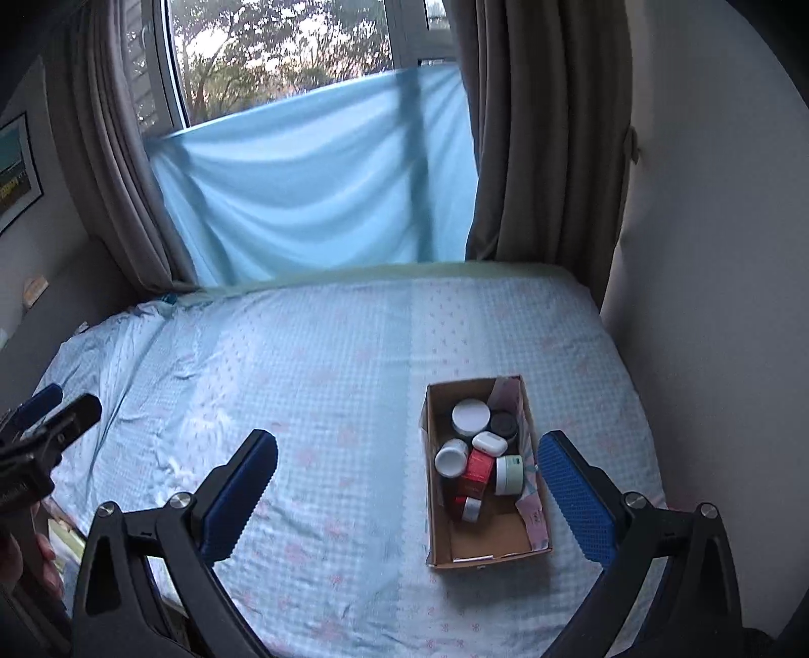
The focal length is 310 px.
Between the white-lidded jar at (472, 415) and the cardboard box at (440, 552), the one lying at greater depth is the white-lidded jar.
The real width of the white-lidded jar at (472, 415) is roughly 7.0 cm.
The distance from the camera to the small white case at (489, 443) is 50.1 cm.
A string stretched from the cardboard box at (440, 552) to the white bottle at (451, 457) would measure 15.2 cm.
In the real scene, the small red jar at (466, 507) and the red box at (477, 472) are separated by 6.2 cm, point to point.
